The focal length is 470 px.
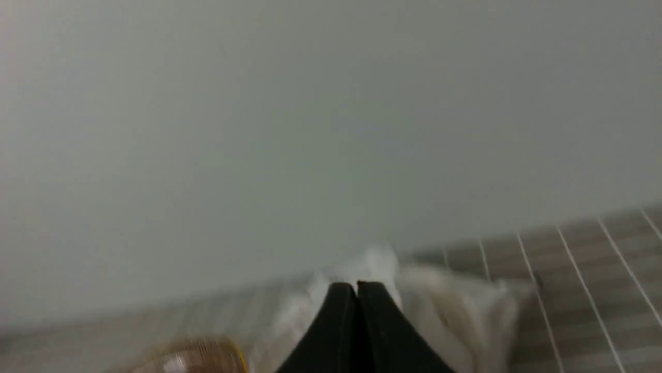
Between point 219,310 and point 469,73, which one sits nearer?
point 469,73

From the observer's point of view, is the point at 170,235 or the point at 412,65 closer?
the point at 412,65

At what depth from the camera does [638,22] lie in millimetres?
451

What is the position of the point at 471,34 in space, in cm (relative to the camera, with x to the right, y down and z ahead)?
(13.0, -15.9, 46.6)

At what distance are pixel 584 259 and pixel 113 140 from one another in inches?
22.72

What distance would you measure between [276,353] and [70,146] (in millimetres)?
362

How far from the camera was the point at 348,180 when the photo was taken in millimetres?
574

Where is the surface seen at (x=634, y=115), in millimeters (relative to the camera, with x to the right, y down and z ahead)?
(316, -85, 506)

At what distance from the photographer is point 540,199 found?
577mm

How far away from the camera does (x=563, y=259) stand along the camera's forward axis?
56.2cm

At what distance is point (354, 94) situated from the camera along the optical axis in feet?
1.670

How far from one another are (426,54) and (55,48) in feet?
1.308

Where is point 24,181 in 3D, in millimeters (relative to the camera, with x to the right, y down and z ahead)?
(-414, -18, 616)

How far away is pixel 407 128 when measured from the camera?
1.733 feet

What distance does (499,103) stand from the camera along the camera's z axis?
50.5 cm

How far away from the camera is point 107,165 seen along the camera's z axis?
23.24 inches

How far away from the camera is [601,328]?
467mm

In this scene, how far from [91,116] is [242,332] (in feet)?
1.089

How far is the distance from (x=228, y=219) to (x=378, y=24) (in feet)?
1.039

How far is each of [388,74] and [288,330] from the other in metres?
0.288
